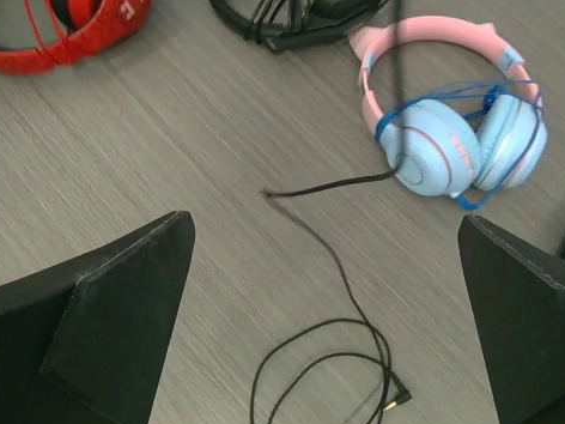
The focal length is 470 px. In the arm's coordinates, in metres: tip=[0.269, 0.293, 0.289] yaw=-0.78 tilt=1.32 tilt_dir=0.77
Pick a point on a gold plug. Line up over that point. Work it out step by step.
Gold plug: pixel (401, 400)
Spot straight below the gripper: (296, 331)
Error right in the picture ≈ 0.088 m
Error up in the picture ≈ -0.052 m
Picture right, in the arm's axes = (cos(yaw), sin(yaw)) = (cos(-0.78), sin(-0.78)) = (0.711, -0.703)
Picture up, in the arm's axes = (-sin(yaw), cos(yaw)) = (0.703, 0.711)
Move = error right × picture right + error up × picture up = 0.088 × (0.711, -0.703) + (-0.052) × (0.703, 0.711) = (0.026, -0.099) m
Target = tip + move = (0.269, 0.293) + (0.026, -0.099) = (0.295, 0.194) m
Length of the move = √(0.026² + (-0.099)²) = 0.102 m
Lined up already (within 0.02 m)? 0.102 ≥ 0.02, so no
